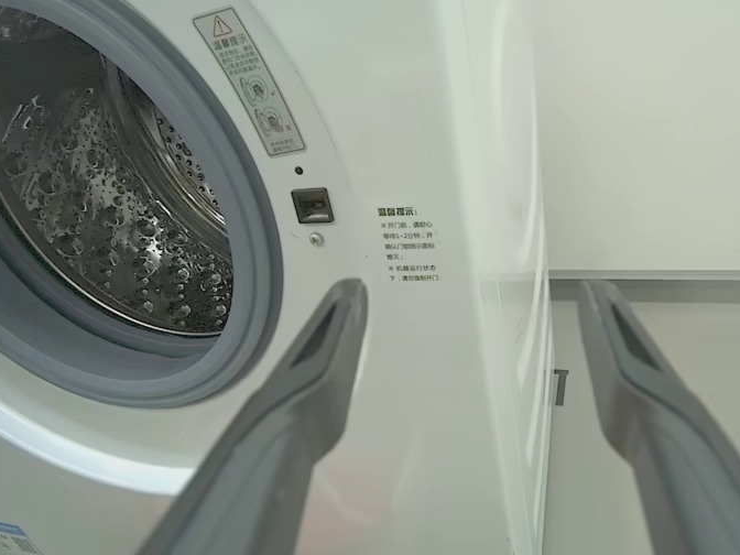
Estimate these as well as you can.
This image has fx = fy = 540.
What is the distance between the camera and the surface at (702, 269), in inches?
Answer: 30.8 inches.
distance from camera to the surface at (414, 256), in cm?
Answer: 26.8 centimeters.
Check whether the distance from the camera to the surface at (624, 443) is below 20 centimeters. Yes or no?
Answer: Yes.
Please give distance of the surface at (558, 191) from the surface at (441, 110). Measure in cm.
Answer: 62.7 centimeters.
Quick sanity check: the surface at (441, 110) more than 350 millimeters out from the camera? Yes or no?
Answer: No.
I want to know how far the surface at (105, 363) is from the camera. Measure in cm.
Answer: 43.8 centimeters.
